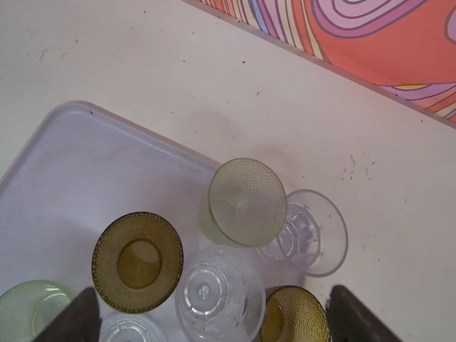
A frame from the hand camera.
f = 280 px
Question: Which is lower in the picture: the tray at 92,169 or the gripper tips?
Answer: the gripper tips

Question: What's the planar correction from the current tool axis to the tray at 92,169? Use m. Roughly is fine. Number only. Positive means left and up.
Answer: [0.15, -0.10]

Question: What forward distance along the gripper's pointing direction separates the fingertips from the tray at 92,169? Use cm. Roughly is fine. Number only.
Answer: 24

